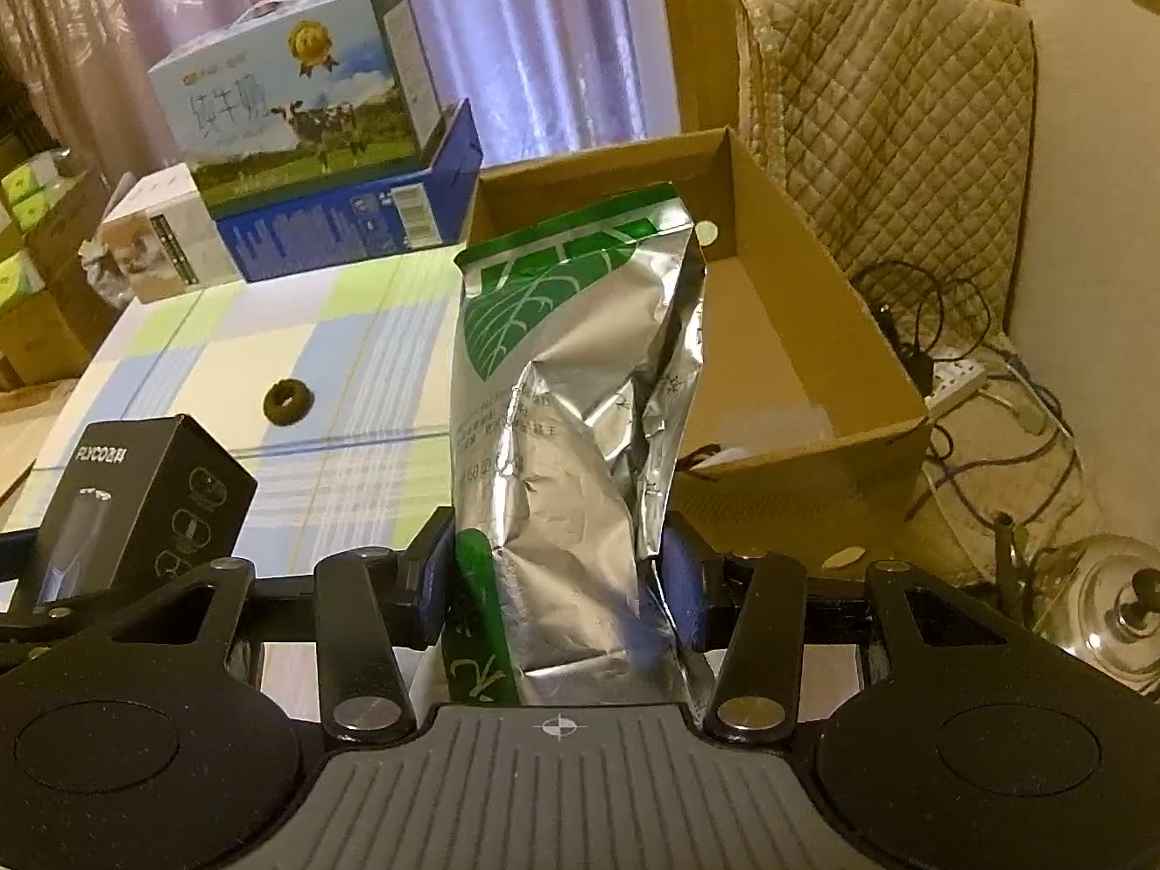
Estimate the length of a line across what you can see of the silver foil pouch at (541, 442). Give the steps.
True span ≈ 4.7 cm
Edge pixels: (451, 439), (680, 448)
Apparent span = √((680 − 451)² + (448 − 439)²) = 229 px
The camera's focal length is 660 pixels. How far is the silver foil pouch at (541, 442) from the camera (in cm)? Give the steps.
Depth = focal length × true span / apparent span = 660 × 4.7 / 229 = 13.5 cm
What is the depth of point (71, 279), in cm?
115.0
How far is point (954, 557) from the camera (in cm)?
62.4
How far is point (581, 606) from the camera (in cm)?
11.0
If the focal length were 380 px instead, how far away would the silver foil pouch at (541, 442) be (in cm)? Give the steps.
Depth = focal length × true span / apparent span = 380 × 4.7 / 229 = 7.8 cm
